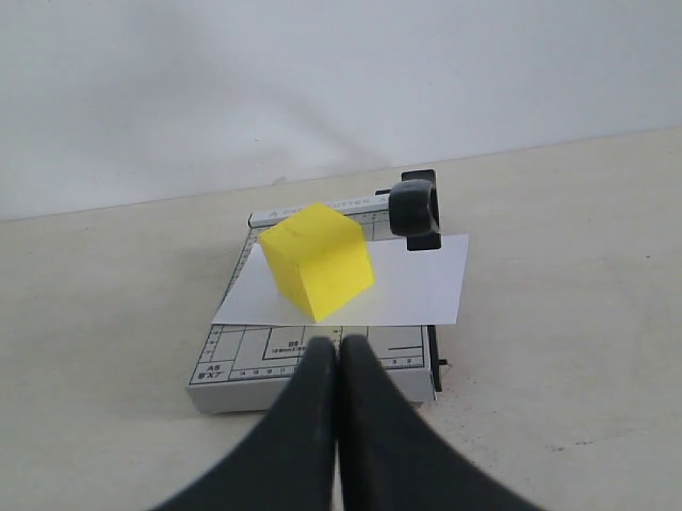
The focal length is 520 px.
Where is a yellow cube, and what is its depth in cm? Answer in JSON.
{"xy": [315, 249], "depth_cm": 39.0}
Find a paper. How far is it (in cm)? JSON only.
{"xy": [416, 290], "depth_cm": 42.0}
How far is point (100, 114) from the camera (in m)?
0.677
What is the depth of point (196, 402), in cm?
39.8
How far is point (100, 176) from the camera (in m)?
0.737
